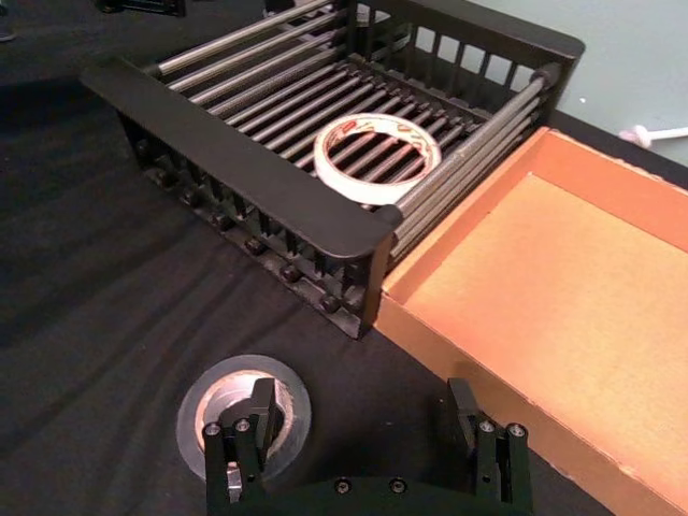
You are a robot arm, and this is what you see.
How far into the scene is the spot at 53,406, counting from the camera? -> Around 21.2 centimetres.
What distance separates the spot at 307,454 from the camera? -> The spot at 307,454 sits about 20.3 centimetres away.
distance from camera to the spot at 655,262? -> Somewhere near 28.7 centimetres.
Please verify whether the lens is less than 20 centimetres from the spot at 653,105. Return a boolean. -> False
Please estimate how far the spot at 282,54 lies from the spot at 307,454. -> roughly 31.2 centimetres
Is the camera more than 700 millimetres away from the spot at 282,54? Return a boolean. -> False
